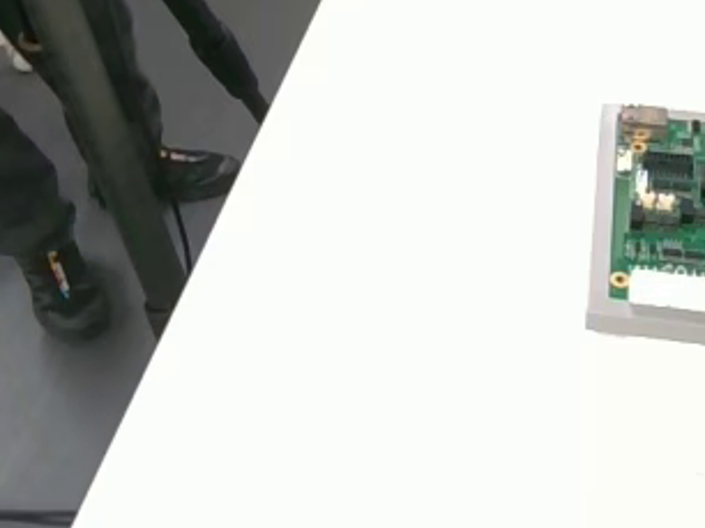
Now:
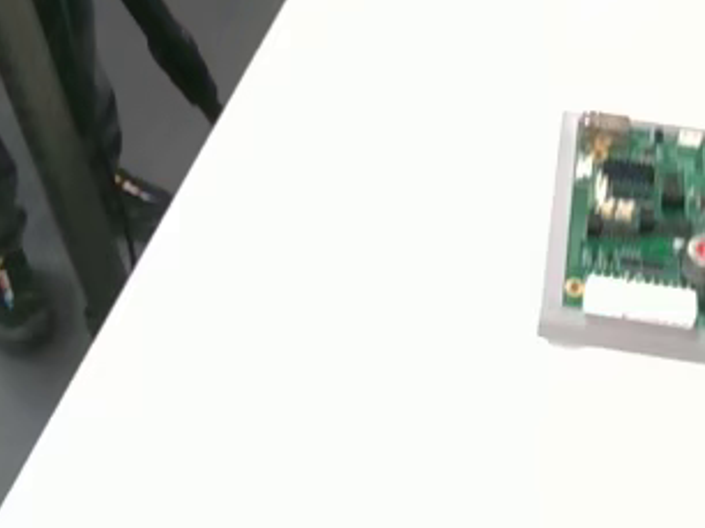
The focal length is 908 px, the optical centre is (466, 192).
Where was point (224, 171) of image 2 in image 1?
[274, 170]
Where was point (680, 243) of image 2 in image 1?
out of view
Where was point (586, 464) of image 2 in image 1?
[634, 443]
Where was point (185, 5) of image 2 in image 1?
out of view
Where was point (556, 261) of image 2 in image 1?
[601, 255]
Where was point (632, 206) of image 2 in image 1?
[672, 198]
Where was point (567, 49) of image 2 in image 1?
[602, 34]
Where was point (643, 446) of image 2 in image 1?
[689, 424]
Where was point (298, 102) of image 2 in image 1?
[341, 98]
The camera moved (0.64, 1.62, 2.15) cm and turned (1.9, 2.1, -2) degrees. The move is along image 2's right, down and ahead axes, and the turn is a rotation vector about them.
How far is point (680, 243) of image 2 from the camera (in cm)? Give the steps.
Match in image 1: out of view, so can't triangulate
Depth ~ 46.6 cm
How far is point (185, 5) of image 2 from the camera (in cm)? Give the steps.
Match in image 1: out of view, so can't triangulate
Depth ~ 209.0 cm
